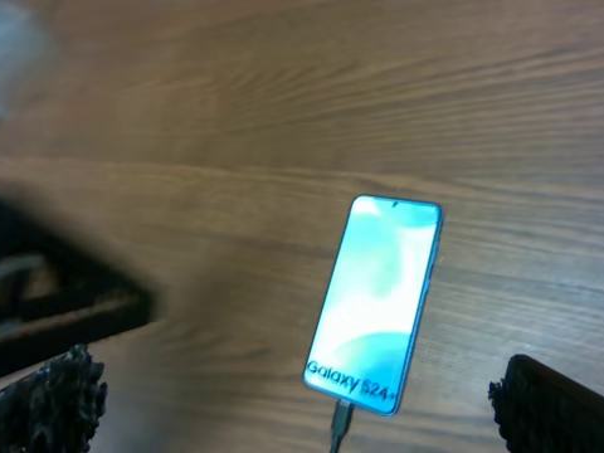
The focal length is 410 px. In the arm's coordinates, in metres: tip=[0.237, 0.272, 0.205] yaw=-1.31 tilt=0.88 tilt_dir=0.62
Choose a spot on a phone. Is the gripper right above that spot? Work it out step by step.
Phone: at (363, 346)
Going straight down, the gripper lands at: (434, 382)
Gap right in the picture ≈ -0.047 m
Gap up in the picture ≈ 0.025 m
Picture right, in the arm's axes = (cos(yaw), sin(yaw)) = (cos(-1.31), sin(-1.31)) = (0.258, -0.966)
Picture up, in the arm's axes = (-sin(yaw), cos(yaw)) = (0.966, 0.258)
Move = gap right × picture right + gap up × picture up = -0.047 × (0.258, -0.966) + 0.025 × (0.966, 0.258) = (0.012, 0.052) m
New position = tip + move = (0.237, 0.272) + (0.012, 0.052) = (0.249, 0.324) m
Distance to move = √(0.012² + 0.052²) = 0.053 m
Lined up (within 0.02 m)? 0.053 ≥ 0.02, so no
